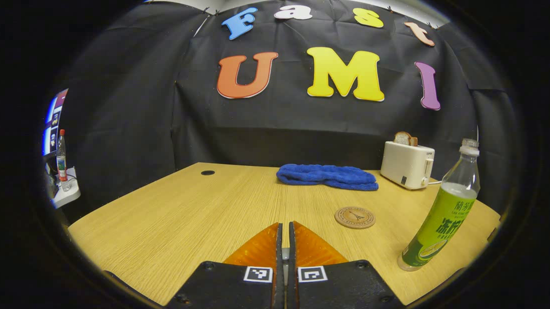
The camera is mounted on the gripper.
Q1. Tell me if pixel (220, 237) is beyond 50 centimeters from the camera. Yes or no?
A1. No.

Q2. Tell me if pixel (303, 111) is beyond 85 centimeters from the camera. Yes or no?
A2. No.

Q3. Tell me if pixel (387, 175) is beyond 80 centimeters from the camera. Yes or no?
A3. No.

Q4. Tell me if pixel (408, 191) is beyond 24 centimeters from the camera. Yes or no?
A4. Yes.

